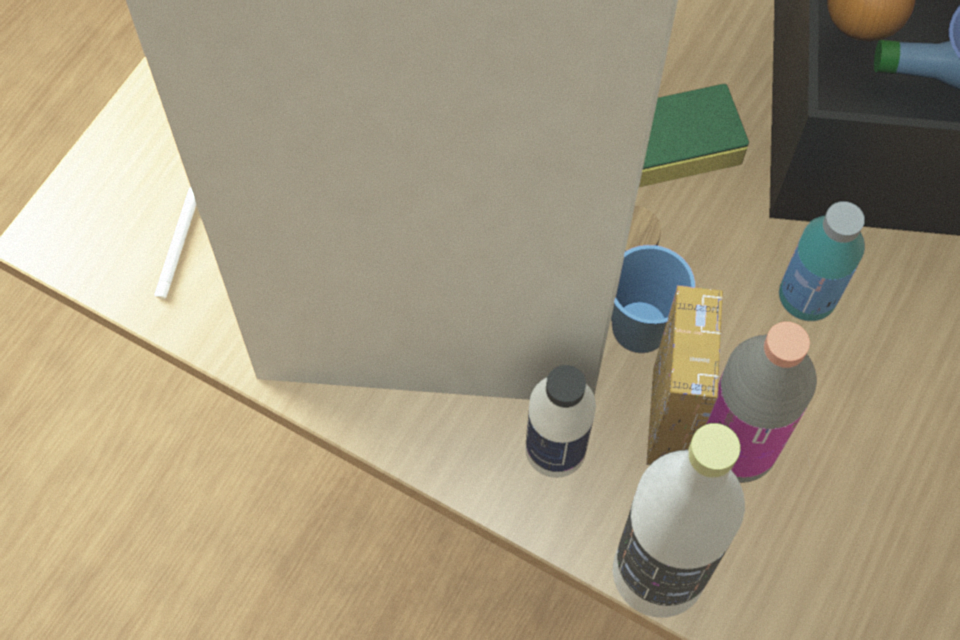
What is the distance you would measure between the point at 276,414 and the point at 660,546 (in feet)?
1.275

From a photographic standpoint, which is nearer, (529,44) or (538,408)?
(529,44)

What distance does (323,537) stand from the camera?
1826 mm

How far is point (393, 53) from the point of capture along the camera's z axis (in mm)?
807

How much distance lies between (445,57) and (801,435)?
1.904 feet

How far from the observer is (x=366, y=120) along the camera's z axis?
87.2cm

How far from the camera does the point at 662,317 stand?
128.7cm

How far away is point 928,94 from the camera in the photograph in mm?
1387

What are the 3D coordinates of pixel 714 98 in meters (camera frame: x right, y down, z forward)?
(0.214, -0.202, 1.341)

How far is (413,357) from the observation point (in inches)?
47.00

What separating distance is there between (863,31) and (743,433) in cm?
43.6

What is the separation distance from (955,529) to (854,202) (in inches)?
11.59

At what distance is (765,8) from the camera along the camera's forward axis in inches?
56.31

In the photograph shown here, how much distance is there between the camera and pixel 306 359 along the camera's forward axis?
1215 millimetres

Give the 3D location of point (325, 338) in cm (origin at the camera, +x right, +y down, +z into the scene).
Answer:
(-12.3, 1.5, 117.3)

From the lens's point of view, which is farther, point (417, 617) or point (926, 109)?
point (417, 617)

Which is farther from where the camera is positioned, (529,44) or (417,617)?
(417,617)
